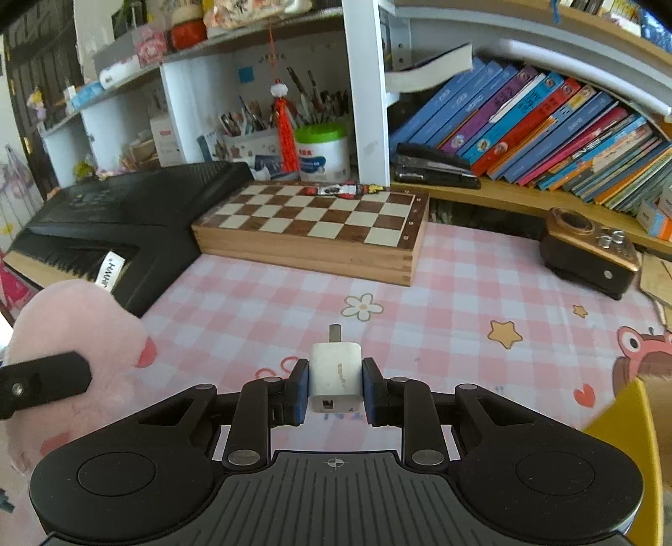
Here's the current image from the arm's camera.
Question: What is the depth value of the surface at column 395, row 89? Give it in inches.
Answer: Approx. 13.8in

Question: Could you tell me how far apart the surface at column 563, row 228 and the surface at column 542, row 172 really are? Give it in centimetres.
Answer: Approx. 15.5cm

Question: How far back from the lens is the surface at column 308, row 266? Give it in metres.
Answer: Approx. 0.355m

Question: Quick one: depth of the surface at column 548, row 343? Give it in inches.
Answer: Approx. 9.8in

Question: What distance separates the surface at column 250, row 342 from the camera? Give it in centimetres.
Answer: Approx. 28.7cm

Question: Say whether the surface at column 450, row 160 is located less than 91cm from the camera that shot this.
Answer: Yes

